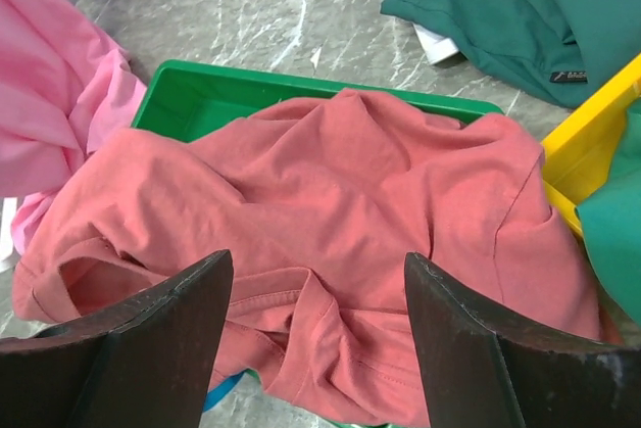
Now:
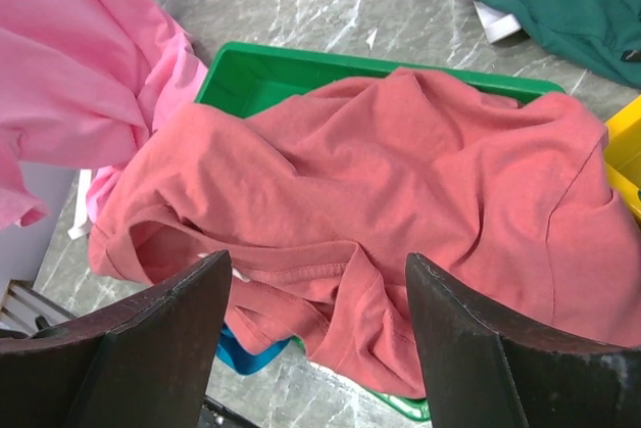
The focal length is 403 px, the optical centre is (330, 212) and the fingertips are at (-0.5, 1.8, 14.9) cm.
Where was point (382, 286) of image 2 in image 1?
[337, 312]
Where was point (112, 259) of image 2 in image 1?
[40, 301]
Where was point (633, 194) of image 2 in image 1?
[570, 210]
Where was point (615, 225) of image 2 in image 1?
[556, 240]
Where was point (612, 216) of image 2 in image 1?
[553, 232]
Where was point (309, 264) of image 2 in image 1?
[261, 293]
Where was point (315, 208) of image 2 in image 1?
[265, 236]
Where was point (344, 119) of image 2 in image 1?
[291, 141]
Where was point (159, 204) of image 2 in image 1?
[94, 238]
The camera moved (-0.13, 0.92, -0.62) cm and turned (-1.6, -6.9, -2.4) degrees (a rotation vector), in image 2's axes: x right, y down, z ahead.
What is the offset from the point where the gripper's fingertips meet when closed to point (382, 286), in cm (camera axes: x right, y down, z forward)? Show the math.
Same point in image 1: (337, 312)
Lens distortion: small
With the camera's turn undone = (337, 312) rotated by (1.6, 6.9, 2.4) degrees = (382, 302)
Shift in y = 302 − 286 = 16 px
Pixels from centre = 302 − 212 = 90 px
Depth = (focal length × move down − pixels from centre × move ahead) ÷ shift = (403 × 0.92 − 90 × (-0.62)) ÷ 16 = (370.76 − (-55.8)) ÷ 16 = 426.56 ÷ 16 = 26.7 cm
Right of the camera = (x − centre x) × depth ÷ focal length = (382 − 330) × 26.7 ÷ 403 = 3.4 cm
Down from the camera = (y − centre y) × depth ÷ focal length = (286 − 212) × 26.7 ÷ 403 = 4.9 cm
Offset = (right, down, depth) − fingertips = (3.4, 4.9, 26.7) − (-0.5, 1.8, 14.9) = (3.9, 3.1, 11.8) cm
Would closing now pinch that exact spot? no
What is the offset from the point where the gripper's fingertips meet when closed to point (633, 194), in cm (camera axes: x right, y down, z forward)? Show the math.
Same point in image 1: (570, 210)
Lens distortion: small
With the camera's turn undone = (570, 210) rotated by (1.6, 6.9, 2.4) degrees = (641, 210)
Shift in y = 210 − 194 = 16 px
Pixels from centre = 210 − 212 = -2 px
Depth = (focal length × move down − pixels from centre × move ahead) ÷ shift = (403 × 0.92 − (-2) × (-0.62)) ÷ 16 = (370.76 − 1.24) ÷ 16 = 369.52 ÷ 16 = 23.1 cm
Right of the camera ≈ 17.6 cm
Down from the camera ≈ -1.0 cm
Offset = (right, down, depth) − fingertips = (17.6, -1.0, 23.1) − (-0.5, 1.8, 14.9) = (18.1, -2.8, 8.2) cm
Would closing now pinch that exact spot? no
